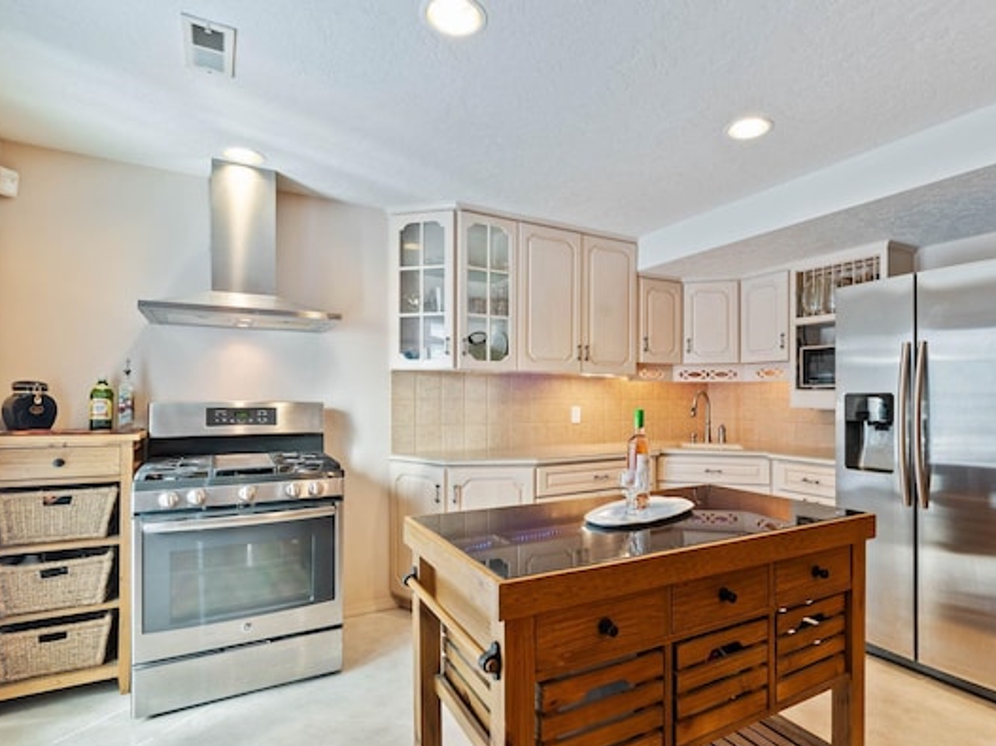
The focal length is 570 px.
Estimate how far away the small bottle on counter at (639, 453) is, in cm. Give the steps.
Edge pixels: (637, 408), (637, 510)
Actual span ≈ 31.4 cm
Apparent span = 510 − 408 = 102 px
Distance from the camera = focal length × actual span ÷ apparent span = 570 × 31.4 ÷ 102 = 175.5 cm
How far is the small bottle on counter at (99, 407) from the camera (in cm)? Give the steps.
Edge pixels: (102, 378), (100, 430)
Actual span ≈ 23.4 cm
Apparent span = √((102 − 100)² + (430 − 378)²) = 52 px
Distance from the camera = focal length × actual span ÷ apparent span = 570 × 23.4 ÷ 52 = 256.5 cm
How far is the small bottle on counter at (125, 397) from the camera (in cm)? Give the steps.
Edge pixels: (127, 359), (126, 428)
Actual span ≈ 32.5 cm
Apparent span = √((127 − 126)² + (428 − 359)²) = 69 px
Distance from the camera = focal length × actual span ÷ apparent span = 570 × 32.5 ÷ 69 = 268.5 cm
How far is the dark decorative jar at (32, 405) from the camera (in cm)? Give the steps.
Edge pixels: (1, 408), (58, 408)
Actual span ≈ 23.7 cm
Apparent span = 58 − 1 = 57 px
Distance from the camera = focal length × actual span ÷ apparent span = 570 × 23.7 ÷ 57 = 237.0 cm
